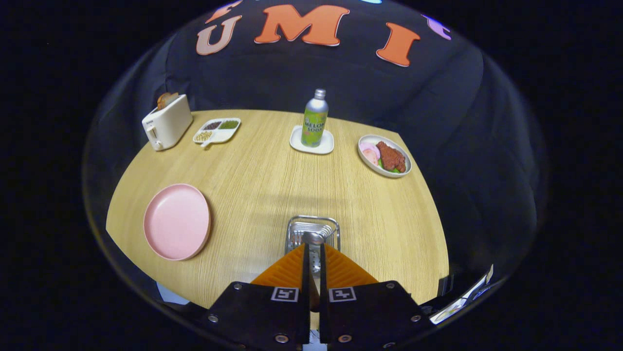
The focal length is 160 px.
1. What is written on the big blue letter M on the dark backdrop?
The big letter M is orange, not blue, and no writing is visible on it.
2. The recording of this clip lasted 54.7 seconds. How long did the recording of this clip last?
54.7 seconds
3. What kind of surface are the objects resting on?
A light wood-grain tabletop
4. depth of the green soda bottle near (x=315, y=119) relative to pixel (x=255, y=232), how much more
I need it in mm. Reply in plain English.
Approximately 103 mm.
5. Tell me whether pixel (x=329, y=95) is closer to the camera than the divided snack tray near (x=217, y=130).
no
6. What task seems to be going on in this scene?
A gripper appears to be about to handle food and tableware items on a table.
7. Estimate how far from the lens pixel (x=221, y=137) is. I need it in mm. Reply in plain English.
Pixel (x=221, y=137) sits about 442 mm away.
